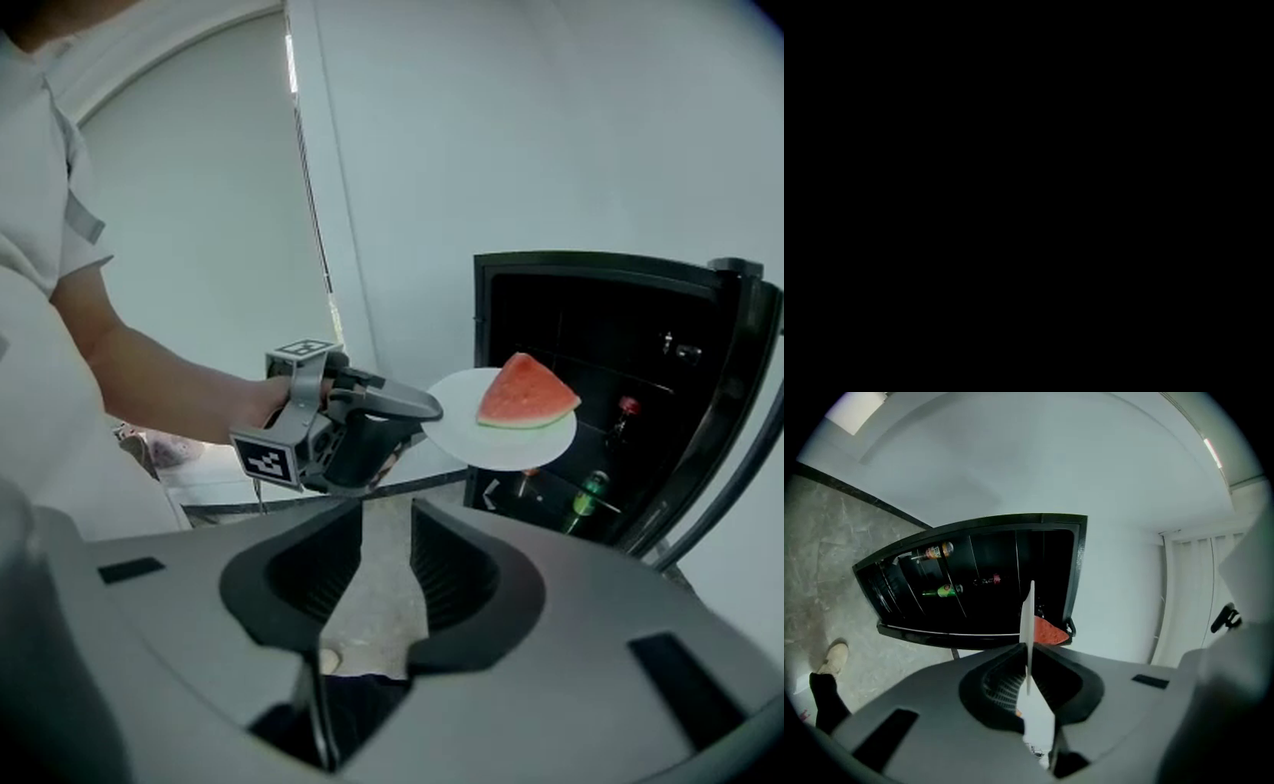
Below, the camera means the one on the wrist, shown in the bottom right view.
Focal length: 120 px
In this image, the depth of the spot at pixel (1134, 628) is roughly 1.027 metres.
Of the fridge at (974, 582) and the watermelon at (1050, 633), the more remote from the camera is the fridge.
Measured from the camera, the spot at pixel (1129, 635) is 1.039 metres away.
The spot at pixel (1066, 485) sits 0.519 metres from the camera.
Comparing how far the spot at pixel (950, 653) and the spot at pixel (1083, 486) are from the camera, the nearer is the spot at pixel (1083, 486).
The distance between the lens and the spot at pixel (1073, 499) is 0.587 metres.
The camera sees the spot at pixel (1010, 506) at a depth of 0.590 metres.
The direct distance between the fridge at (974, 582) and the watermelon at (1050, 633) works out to 0.519 metres.
